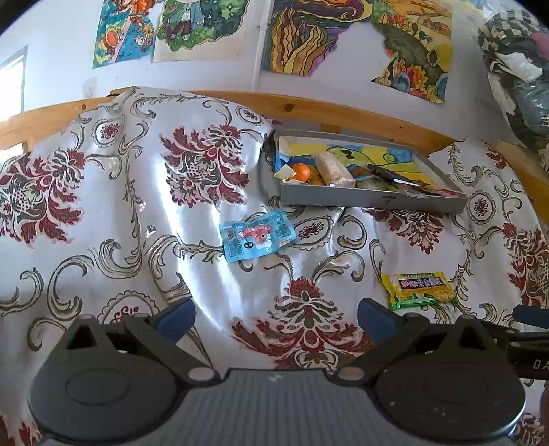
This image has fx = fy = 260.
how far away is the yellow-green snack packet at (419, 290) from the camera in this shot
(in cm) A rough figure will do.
roughly 28 cm
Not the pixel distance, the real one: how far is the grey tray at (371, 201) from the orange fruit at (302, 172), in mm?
roughly 114 mm
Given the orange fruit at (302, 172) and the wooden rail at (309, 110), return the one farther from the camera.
the wooden rail
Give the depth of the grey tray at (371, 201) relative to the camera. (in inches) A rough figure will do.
roughly 14 in
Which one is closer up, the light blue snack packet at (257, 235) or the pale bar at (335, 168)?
the light blue snack packet
